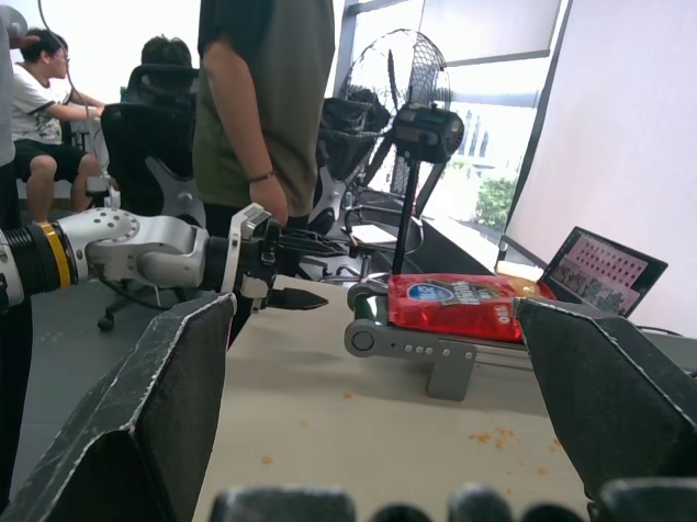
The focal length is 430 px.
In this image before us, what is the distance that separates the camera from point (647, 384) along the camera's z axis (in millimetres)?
65

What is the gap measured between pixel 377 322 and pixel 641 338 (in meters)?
0.36

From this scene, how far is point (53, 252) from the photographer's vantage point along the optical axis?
0.34 metres

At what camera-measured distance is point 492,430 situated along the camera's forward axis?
42.2 centimetres

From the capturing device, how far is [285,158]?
98.3 cm

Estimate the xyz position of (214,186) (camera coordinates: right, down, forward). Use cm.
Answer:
(-29.7, -16.5, 96.1)

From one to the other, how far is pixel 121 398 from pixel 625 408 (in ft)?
0.25

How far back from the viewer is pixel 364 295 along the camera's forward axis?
489 mm

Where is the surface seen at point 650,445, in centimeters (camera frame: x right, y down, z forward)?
(4.4, 2.7, 6.4)

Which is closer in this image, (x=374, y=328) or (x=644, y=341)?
(x=644, y=341)

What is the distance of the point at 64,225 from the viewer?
1.173 feet

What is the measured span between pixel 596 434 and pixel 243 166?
907 millimetres

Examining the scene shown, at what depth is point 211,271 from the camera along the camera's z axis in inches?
15.93

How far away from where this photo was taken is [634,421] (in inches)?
2.64

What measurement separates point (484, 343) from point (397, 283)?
0.360 ft

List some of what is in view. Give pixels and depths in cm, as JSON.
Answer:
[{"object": "bag", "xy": [458, 304], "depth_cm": 44.8}]

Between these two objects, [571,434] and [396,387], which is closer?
[571,434]

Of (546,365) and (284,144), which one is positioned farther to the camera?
(284,144)
